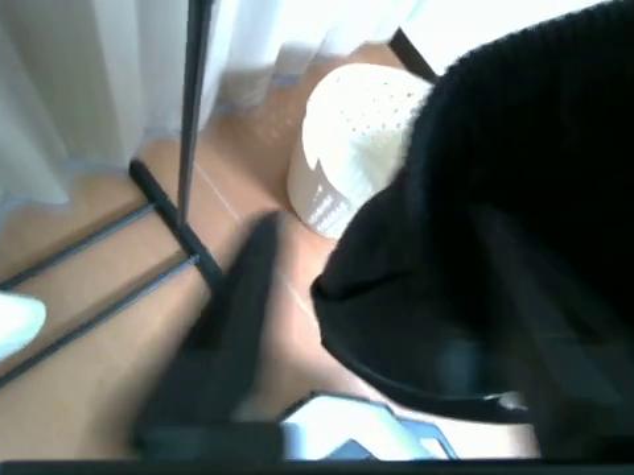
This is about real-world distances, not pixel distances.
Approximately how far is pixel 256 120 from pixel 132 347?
2.390 feet

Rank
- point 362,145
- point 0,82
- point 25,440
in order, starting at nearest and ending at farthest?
point 0,82 → point 25,440 → point 362,145

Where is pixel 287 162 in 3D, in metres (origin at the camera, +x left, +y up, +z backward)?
(0.087, 0.224, -1.292)

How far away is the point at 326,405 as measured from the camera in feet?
2.749

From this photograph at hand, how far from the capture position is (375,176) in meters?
1.331

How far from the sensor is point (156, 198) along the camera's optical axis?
1119 millimetres

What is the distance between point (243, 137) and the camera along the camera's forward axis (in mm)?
1293

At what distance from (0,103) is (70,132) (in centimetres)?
21.6

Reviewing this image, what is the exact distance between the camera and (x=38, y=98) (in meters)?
0.784

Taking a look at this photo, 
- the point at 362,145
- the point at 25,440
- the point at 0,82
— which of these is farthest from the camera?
the point at 362,145

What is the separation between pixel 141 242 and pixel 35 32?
0.544m

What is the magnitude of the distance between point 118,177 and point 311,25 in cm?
62.1

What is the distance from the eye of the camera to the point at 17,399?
0.916 m

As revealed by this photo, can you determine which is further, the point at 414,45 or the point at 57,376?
the point at 414,45

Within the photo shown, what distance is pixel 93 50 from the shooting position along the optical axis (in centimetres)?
73.6

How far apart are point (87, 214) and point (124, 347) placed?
34.0cm

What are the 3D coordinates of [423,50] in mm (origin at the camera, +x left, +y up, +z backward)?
(-357, 630, -1422)

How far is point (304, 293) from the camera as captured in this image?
1.140 m

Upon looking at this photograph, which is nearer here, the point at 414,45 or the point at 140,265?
the point at 140,265

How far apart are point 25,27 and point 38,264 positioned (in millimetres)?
561

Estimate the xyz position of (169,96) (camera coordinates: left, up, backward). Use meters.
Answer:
(0.338, 0.325, -1.012)

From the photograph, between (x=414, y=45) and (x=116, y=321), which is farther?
(x=414, y=45)

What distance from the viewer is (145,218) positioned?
3.693ft
